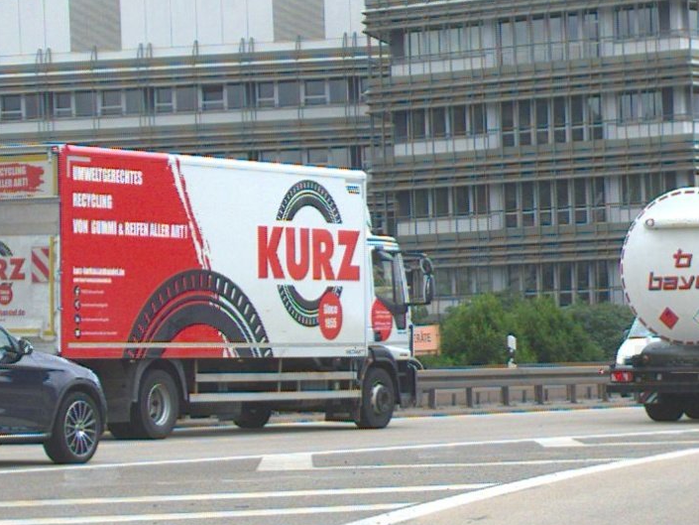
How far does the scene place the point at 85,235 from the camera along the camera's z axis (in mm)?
40284

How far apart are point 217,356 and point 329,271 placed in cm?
293

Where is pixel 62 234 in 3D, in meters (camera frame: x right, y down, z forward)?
(-3.36, -0.32, 39.86)

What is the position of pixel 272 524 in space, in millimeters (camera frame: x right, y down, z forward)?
(-538, 1817, 23714)

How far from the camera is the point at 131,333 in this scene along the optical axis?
4106 centimetres

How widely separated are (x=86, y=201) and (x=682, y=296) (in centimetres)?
1109

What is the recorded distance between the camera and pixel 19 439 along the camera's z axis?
3237 centimetres

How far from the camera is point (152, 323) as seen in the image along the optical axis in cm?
4145

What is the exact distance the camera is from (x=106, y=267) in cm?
4061

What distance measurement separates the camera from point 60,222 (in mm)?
39841

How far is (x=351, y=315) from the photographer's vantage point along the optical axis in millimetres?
45581

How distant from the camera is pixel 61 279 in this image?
39.8 meters

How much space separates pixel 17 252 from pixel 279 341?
525 cm

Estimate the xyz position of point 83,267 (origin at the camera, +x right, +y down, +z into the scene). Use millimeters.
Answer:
(-3139, 58, 40235)

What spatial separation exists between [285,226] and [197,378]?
9.18 ft

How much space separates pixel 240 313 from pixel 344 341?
2380 mm

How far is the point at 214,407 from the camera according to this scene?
4308 centimetres

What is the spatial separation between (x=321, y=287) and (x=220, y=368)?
1.76 meters
